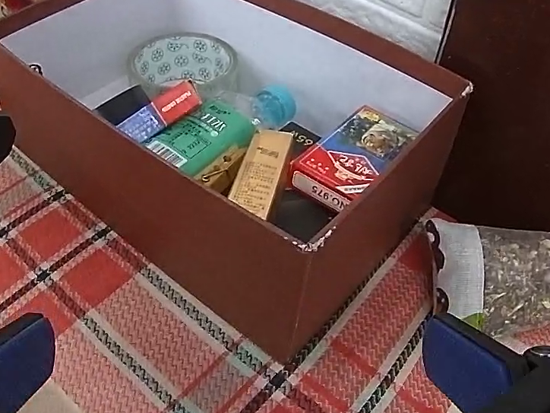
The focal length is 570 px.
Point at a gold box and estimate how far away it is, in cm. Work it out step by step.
Location: (265, 172)
Opposite edges: (244, 158), (288, 180)
Span in the image = √((288 − 244)² + (180 − 158)²) = 49 px
Physical span ≈ 2.8 cm
Distance from the camera = focal length × physical span ÷ span in the image = 570 × 2.8 ÷ 49 = 32.6 cm
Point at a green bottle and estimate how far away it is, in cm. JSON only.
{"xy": [208, 138], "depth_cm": 36.5}
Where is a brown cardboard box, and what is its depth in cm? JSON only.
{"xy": [197, 236], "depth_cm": 29.8}
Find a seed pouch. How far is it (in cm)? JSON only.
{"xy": [516, 274], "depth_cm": 30.7}
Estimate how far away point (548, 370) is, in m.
0.080
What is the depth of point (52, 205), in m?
0.394
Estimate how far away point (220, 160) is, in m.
0.358
